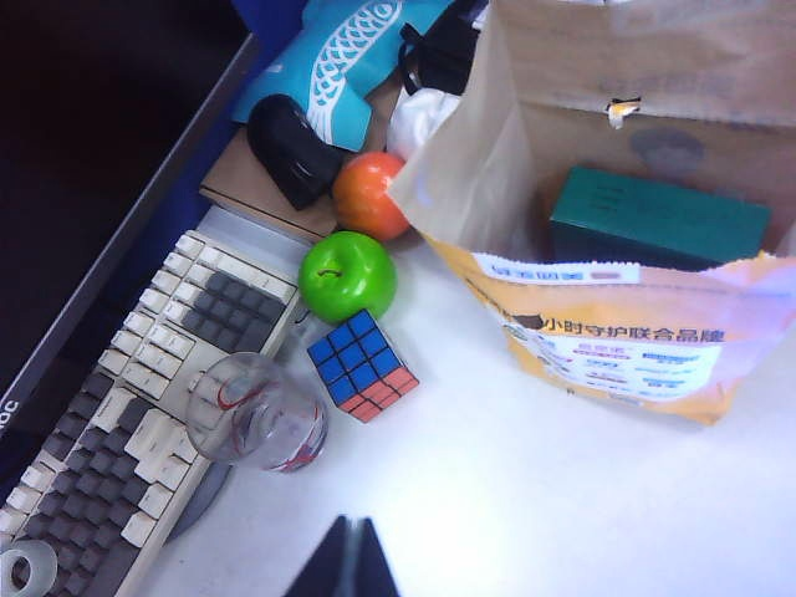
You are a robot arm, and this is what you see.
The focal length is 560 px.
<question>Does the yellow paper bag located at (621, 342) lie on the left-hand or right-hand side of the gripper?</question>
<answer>right</answer>
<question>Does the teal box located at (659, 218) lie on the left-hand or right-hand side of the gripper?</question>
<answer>right</answer>
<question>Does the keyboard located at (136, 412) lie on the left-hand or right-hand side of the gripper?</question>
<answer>left</answer>
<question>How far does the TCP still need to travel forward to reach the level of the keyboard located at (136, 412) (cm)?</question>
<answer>30.3 cm</answer>
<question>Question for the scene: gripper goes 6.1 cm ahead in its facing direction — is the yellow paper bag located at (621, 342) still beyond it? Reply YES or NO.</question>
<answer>YES</answer>
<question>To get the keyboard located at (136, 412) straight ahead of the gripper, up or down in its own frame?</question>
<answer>down</answer>
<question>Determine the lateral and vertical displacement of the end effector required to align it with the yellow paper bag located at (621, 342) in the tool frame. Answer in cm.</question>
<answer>10.0 cm to the right, 5.6 cm down</answer>
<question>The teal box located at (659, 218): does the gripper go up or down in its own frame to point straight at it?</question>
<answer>down</answer>
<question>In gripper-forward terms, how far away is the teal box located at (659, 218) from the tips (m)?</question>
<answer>0.226 m</answer>
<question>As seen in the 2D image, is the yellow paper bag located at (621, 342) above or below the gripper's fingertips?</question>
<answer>above</answer>
